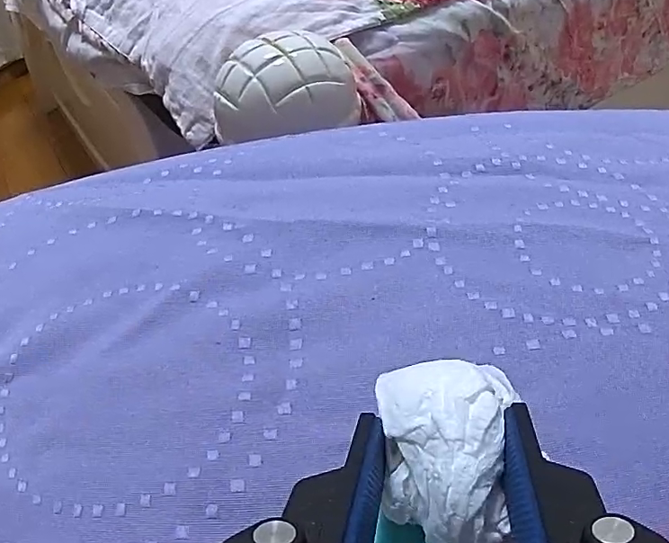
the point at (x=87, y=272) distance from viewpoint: 0.206 metres
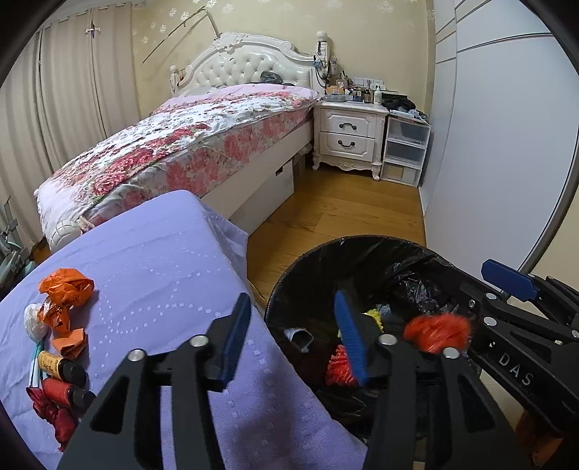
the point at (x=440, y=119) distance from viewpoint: 0.967 metres
